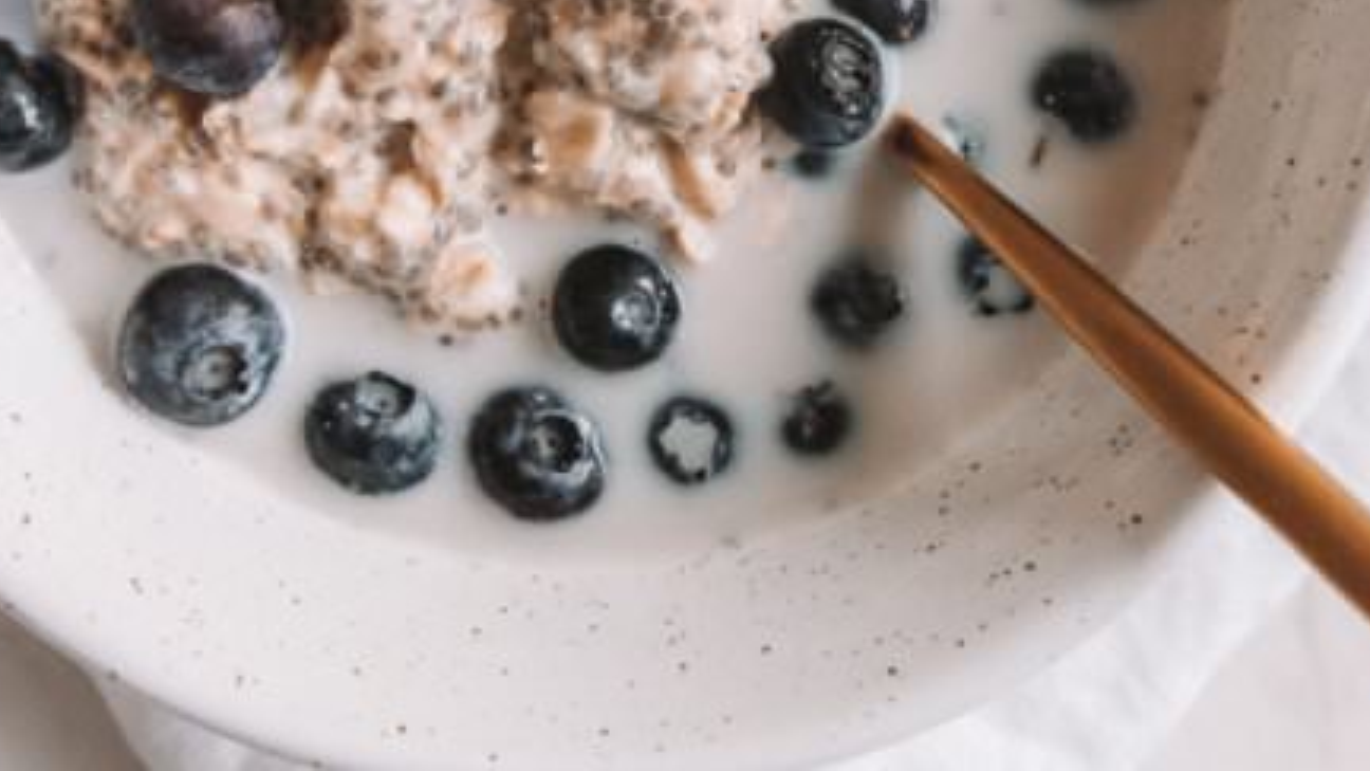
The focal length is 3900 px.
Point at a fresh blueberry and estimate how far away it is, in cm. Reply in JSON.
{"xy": [201, 344], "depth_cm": 37.1}
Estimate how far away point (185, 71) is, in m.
0.360
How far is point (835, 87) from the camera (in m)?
0.367
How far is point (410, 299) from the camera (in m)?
0.374
